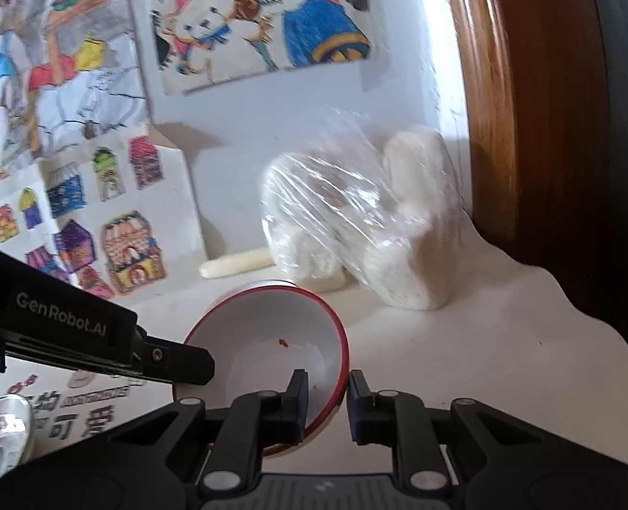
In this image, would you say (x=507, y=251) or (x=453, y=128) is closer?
(x=507, y=251)

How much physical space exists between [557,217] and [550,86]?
0.171 m

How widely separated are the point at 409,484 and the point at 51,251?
20.07 inches

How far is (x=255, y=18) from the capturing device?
1.162 feet

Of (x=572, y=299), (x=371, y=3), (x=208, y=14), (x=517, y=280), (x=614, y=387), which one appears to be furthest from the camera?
(x=572, y=299)

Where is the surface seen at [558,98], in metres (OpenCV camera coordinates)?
(0.292, -0.202, 0.322)

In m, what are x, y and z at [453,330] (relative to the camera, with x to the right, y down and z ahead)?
(0.116, 0.061, 0.274)

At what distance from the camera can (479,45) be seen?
315 millimetres

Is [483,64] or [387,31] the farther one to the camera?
[387,31]

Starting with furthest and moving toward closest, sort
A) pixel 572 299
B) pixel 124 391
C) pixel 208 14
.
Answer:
pixel 572 299 > pixel 208 14 > pixel 124 391

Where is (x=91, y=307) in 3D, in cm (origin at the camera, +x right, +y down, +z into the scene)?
(-6.3, 1.3, 8.5)

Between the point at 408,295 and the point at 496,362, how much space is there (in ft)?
0.325

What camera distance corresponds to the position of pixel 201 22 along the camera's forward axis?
13.42 inches

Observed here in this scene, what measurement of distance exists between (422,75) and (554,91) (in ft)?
0.591

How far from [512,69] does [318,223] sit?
27.4cm

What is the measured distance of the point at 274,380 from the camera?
0.160 meters

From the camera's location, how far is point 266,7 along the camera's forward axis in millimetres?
352

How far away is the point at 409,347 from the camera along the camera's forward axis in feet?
0.882

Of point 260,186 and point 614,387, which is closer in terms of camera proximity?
point 614,387

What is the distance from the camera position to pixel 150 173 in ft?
1.294

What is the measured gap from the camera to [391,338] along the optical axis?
283 mm

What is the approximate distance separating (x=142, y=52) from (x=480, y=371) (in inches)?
18.80

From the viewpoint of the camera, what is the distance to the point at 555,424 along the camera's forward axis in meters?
0.165
